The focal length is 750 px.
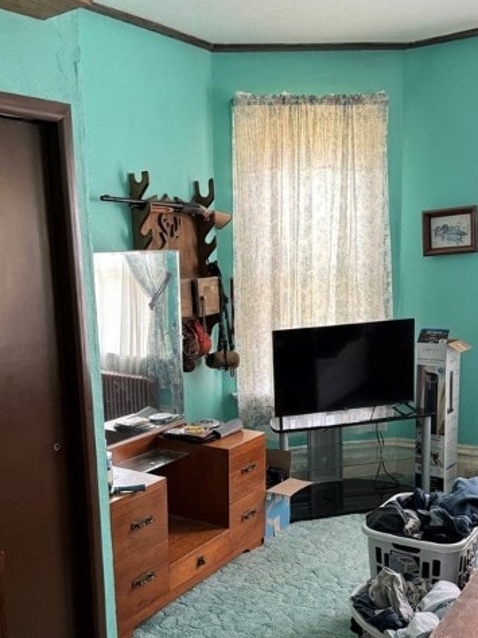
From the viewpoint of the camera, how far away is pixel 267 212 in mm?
4515

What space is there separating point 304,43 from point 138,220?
161 centimetres

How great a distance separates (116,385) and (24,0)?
66.2 inches

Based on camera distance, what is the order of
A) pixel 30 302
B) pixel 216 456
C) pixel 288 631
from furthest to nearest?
pixel 216 456, pixel 288 631, pixel 30 302

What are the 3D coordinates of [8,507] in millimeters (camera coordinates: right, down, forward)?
(-715, 584, 2252)

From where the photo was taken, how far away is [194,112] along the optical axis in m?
4.28

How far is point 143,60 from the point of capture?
387 centimetres

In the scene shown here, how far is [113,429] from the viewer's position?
3348 millimetres

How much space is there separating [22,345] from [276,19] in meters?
2.48

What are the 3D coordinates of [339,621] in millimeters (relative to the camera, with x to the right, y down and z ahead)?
(408, 1213, 2933)

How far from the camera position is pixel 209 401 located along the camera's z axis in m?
4.35

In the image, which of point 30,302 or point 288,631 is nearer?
point 30,302

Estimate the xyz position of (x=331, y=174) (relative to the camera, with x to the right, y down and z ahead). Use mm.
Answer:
(544, -841, 4559)

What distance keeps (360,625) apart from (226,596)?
2.93 feet

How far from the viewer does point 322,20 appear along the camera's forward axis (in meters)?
4.08

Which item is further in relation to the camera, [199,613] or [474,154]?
[474,154]

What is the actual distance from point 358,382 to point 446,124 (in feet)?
5.28

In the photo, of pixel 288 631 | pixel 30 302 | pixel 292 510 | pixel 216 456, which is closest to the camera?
pixel 30 302

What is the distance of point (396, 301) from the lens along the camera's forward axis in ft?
15.7

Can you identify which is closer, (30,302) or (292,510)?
(30,302)

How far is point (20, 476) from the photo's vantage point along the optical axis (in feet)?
7.54

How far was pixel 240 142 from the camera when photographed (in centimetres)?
446

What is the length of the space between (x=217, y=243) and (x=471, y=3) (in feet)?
5.81
